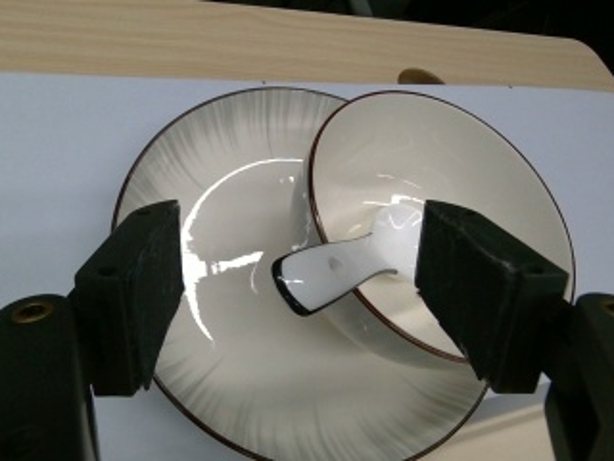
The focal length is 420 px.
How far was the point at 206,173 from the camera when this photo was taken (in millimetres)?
207

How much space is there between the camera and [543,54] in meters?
0.431

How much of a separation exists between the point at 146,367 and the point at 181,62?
252mm

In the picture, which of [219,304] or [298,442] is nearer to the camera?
[298,442]

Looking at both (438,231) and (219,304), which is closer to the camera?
(438,231)

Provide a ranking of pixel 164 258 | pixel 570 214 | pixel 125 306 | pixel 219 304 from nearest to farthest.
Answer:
pixel 125 306 < pixel 164 258 < pixel 219 304 < pixel 570 214

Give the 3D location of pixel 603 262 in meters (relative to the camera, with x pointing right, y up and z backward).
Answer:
(0.193, -0.021, -0.286)

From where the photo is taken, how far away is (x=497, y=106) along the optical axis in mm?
320

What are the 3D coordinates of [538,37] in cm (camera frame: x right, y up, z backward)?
(23.5, 19.8, -44.3)

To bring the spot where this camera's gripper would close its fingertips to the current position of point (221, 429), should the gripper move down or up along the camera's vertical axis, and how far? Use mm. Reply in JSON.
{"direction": "down", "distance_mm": 62}

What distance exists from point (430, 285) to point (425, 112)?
0.354 feet

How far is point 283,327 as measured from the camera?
0.619ft

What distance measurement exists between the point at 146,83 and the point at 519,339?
0.759 feet

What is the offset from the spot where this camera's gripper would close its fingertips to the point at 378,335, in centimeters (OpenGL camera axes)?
(2.3, -2.7, -2.5)

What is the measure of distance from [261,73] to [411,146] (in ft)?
0.487

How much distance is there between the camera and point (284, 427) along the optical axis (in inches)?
6.41

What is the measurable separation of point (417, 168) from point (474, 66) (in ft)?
0.783

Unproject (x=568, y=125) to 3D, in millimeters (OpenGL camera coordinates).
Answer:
(205, 82, -343)

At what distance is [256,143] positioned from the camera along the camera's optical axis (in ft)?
0.732

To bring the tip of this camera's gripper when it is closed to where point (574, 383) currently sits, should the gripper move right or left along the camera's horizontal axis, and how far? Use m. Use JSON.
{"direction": "right", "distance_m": 0.042}

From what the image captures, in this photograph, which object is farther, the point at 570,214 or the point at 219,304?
the point at 570,214

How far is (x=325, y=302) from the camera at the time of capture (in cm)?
11.1

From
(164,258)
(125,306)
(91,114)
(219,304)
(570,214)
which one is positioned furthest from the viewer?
(570,214)

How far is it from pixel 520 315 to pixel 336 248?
0.191 ft

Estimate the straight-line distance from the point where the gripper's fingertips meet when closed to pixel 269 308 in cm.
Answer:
8.4

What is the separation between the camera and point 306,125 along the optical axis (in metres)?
0.233

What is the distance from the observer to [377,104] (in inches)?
6.97
